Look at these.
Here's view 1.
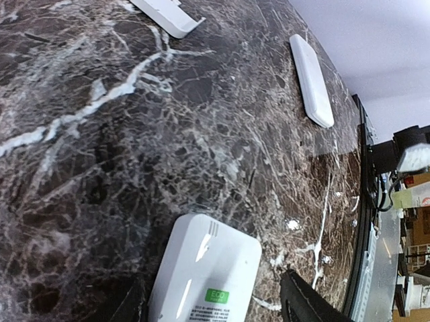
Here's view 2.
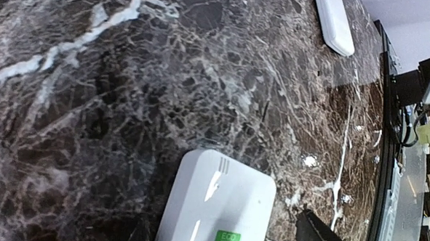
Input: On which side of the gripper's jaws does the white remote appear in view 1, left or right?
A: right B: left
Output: A
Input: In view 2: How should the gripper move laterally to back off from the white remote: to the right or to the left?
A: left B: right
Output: A
